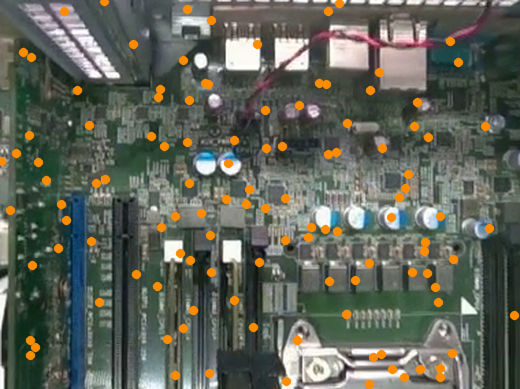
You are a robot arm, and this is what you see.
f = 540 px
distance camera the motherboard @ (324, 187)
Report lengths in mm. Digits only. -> 216
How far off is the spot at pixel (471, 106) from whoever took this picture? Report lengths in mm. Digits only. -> 223
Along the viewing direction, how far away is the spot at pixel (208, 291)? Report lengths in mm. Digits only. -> 209
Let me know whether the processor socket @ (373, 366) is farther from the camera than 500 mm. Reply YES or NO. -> NO
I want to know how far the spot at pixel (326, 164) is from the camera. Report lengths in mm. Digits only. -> 216
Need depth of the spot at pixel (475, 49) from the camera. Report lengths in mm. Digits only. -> 218
